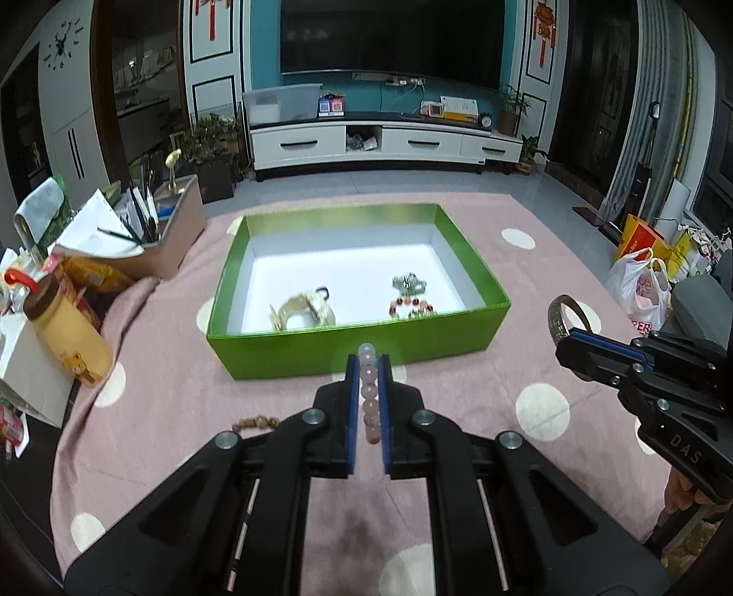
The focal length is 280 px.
Give the depth of point (460,198) relative to the camera. (Unit: inches) Digits only.

22.3

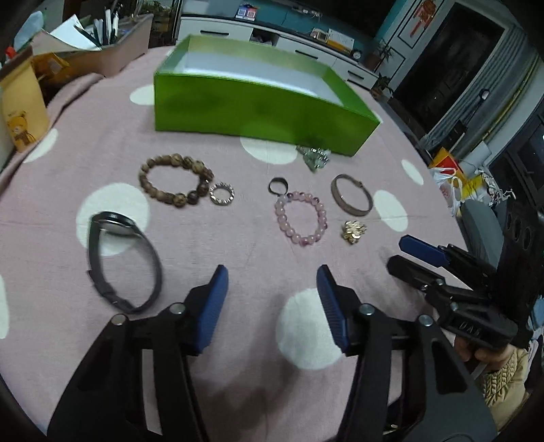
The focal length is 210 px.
Give the depth of point (178,204) relative to the camera. (Unit: inches) Digits only.

6.4

